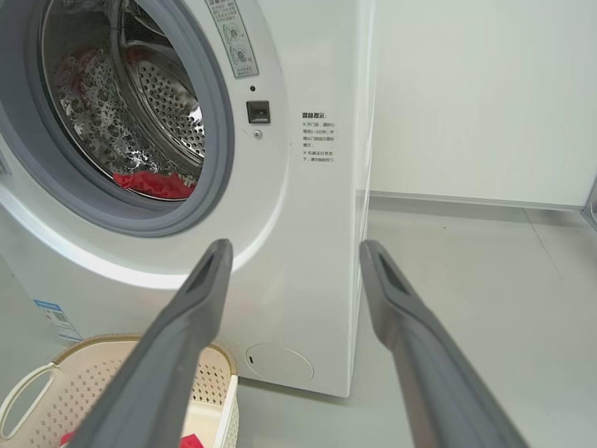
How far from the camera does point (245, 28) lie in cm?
28.7

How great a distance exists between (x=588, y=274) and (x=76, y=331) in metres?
1.12

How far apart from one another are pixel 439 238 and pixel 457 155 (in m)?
0.23

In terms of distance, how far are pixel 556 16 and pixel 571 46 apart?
0.07 meters

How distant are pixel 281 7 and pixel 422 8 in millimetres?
618

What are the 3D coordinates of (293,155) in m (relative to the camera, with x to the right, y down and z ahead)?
(-0.006, -0.066, 0.318)

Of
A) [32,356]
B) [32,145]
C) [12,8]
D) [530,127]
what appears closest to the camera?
[12,8]

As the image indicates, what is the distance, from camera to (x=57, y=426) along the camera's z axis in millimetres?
429

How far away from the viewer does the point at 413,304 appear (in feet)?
0.29

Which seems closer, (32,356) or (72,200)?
(72,200)

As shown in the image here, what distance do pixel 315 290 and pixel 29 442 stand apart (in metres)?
0.44

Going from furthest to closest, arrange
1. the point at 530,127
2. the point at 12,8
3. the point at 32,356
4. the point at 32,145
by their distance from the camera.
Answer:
the point at 530,127, the point at 32,356, the point at 32,145, the point at 12,8

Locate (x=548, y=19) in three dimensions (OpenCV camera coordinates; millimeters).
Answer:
(516, -422, 688)

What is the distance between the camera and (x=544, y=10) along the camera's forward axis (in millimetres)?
681

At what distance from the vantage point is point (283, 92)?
30.1 cm

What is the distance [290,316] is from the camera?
43.5 centimetres

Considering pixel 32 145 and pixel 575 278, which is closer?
pixel 32 145

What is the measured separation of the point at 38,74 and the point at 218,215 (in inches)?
12.68

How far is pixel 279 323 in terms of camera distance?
17.60 inches

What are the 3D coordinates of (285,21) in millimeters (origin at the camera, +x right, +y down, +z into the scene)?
(-11, -164, 269)

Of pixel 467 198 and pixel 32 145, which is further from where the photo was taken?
pixel 467 198

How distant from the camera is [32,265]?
0.51m

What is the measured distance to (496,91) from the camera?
775 millimetres
